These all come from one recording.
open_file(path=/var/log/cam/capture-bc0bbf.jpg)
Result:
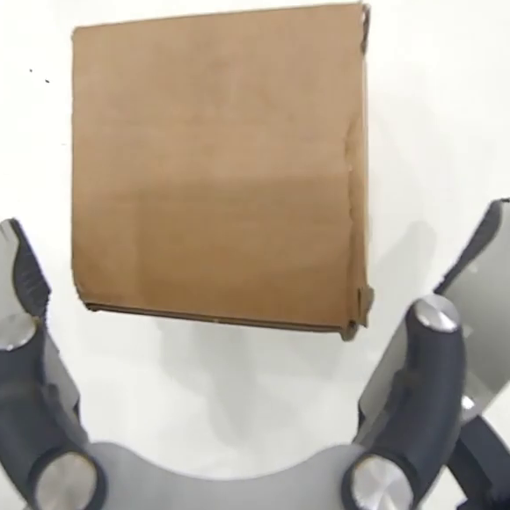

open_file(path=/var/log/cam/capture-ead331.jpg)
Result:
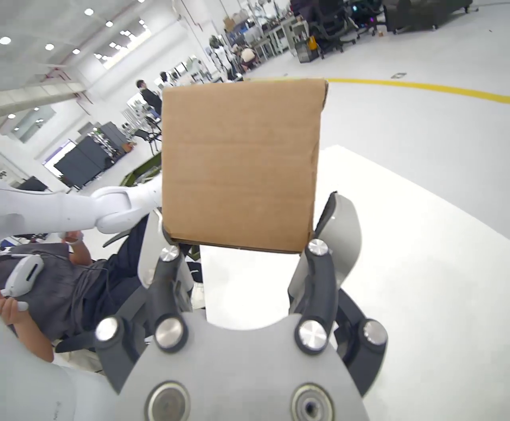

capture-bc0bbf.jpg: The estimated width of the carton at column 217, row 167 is 80mm.
